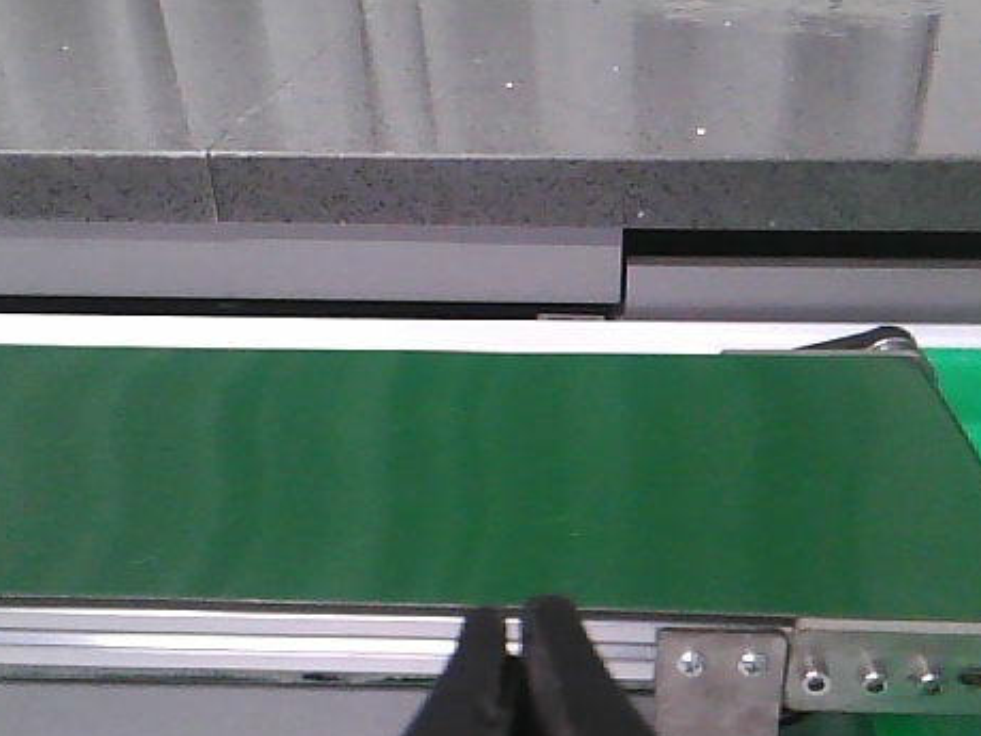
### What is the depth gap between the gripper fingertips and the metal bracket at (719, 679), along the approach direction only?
Roughly 13.6 centimeters ahead of the tips.

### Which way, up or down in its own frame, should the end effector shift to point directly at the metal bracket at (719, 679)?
It's down in the gripper's frame.

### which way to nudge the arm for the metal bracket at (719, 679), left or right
My answer: right.

